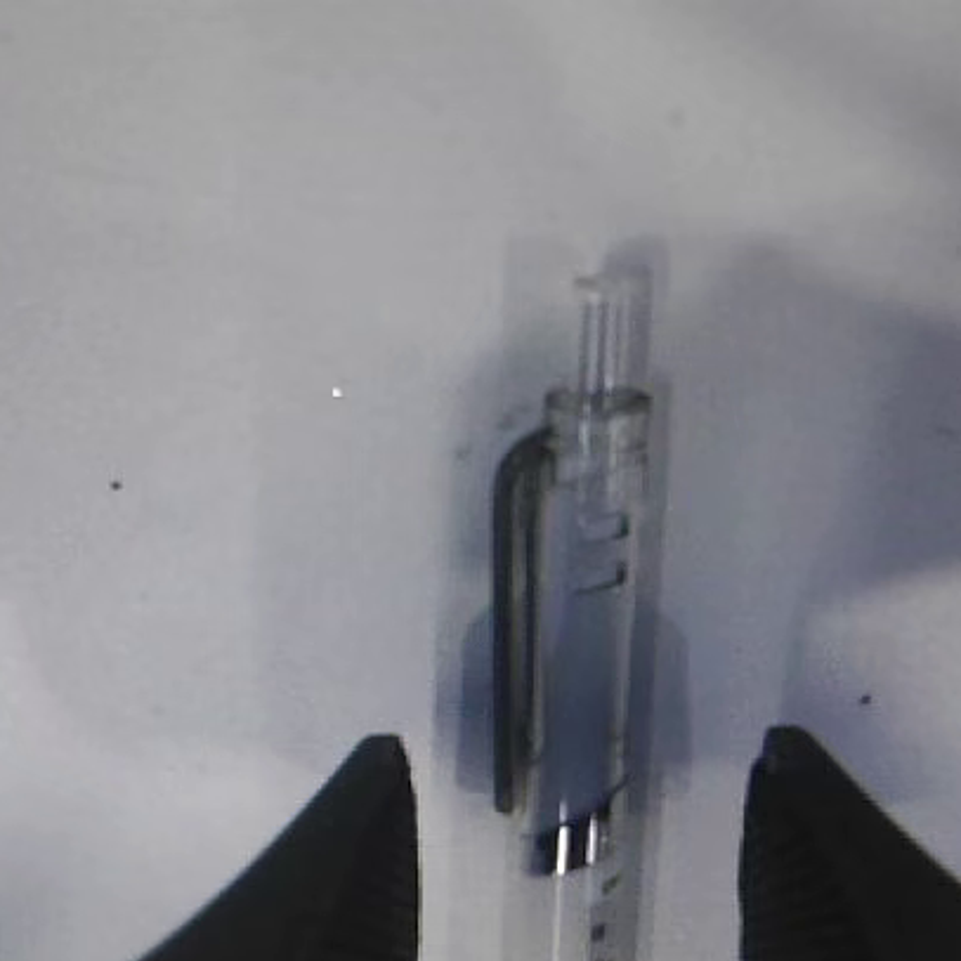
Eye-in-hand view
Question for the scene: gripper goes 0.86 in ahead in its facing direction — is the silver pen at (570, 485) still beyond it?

No

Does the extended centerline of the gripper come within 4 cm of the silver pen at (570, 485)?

Yes

